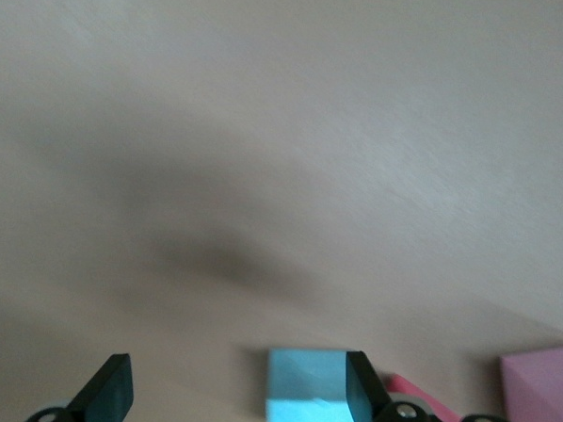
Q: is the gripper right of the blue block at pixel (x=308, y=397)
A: No.
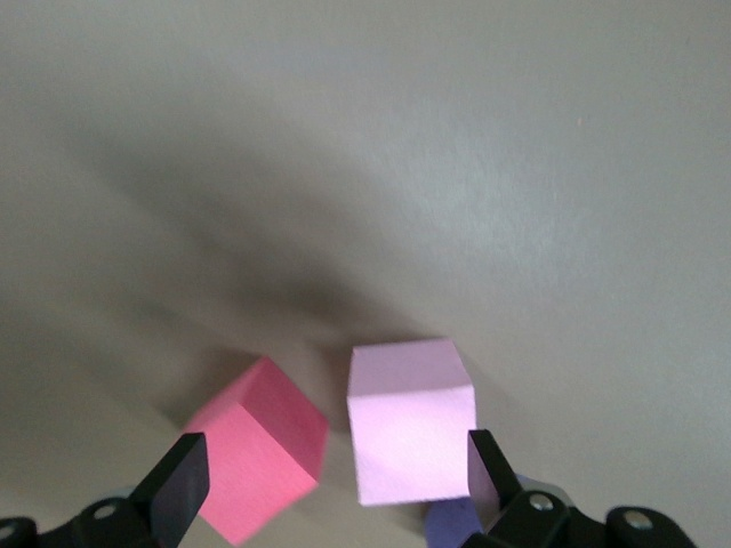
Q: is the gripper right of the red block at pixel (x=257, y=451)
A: Yes.
